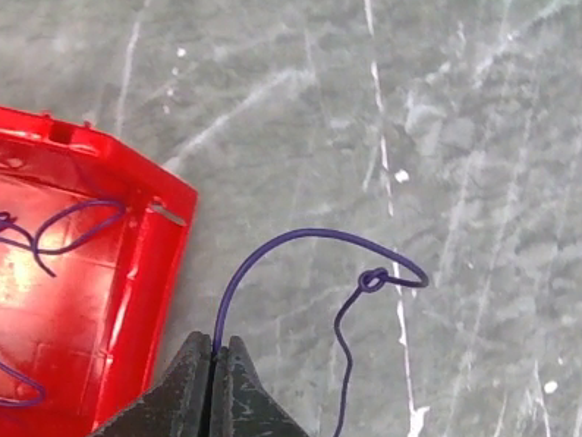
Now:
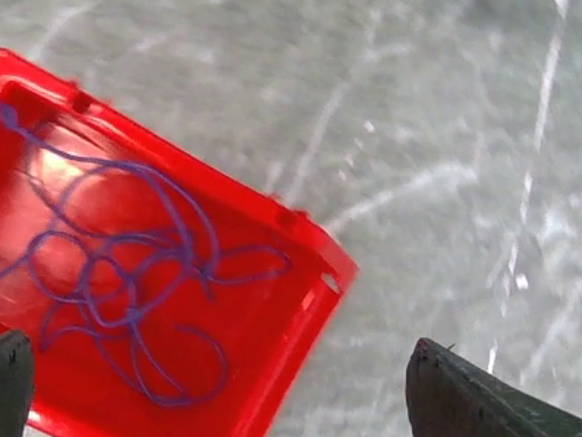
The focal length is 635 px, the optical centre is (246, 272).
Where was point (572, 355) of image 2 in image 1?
[484, 241]
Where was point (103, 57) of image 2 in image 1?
out of view
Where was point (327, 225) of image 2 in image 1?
[162, 163]
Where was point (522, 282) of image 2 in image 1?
[402, 176]
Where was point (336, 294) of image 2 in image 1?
[180, 225]
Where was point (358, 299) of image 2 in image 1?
[224, 237]
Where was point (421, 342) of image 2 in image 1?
moved
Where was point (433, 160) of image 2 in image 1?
[262, 71]
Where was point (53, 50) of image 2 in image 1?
out of view
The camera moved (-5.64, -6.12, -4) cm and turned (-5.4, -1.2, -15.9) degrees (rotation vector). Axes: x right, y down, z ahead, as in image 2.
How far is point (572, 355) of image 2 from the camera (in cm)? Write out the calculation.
Same point in image 1: (484, 241)
Lens distortion: small
Without the rotation = (484, 241) rotated by (5.4, 1.2, 15.9) degrees = (508, 250)
Shift in y = 250 − 355 = -105 px
Pixels from centre = 250 − 272 = -22 px
Depth = (focal length × move down − pixels from centre × move ahead) / shift = (635 × (-6.12) − (-22) × (-4)) / (-105) = (-3886.2 − 88) / (-105) = -3974.2 / (-105) = 37.8 cm
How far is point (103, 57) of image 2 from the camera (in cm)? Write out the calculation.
Same point in image 1: out of view, so can't triangulate
Estimated depth ≈ 30.4 cm
